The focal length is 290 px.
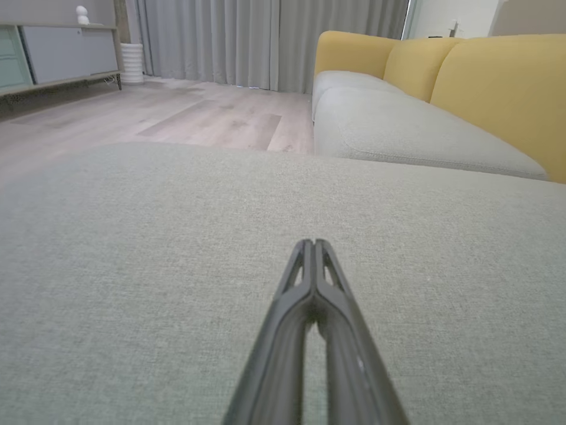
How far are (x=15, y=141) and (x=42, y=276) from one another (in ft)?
5.673

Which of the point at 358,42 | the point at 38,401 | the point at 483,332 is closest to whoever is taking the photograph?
the point at 38,401

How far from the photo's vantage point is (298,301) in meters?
0.073

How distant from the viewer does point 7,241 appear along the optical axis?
0.792ft

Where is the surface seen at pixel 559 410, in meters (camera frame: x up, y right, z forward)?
(-0.114, 0.159, 0.139)

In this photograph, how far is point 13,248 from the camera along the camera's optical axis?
0.766 feet

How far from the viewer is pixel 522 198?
0.348 meters

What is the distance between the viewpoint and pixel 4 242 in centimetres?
24.0

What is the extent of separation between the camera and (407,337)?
174 millimetres

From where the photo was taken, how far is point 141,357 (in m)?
0.163

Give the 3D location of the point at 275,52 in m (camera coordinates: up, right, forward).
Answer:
(1.822, -0.085, 3.366)

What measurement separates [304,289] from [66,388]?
153mm

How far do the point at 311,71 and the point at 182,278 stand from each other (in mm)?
3691

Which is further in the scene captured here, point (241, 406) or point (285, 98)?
point (285, 98)

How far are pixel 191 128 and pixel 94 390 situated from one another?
1.866 metres

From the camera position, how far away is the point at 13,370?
0.155 meters

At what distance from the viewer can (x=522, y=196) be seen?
1.168 ft

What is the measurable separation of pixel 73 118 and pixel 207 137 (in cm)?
85.7

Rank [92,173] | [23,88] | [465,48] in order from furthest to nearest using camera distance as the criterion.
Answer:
[23,88] > [465,48] > [92,173]

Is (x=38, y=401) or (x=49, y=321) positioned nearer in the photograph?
(x=38, y=401)

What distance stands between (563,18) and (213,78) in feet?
10.861

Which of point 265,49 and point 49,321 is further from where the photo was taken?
point 265,49

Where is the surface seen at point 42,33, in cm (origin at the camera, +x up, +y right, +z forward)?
(108.9, -145.9, 184.8)
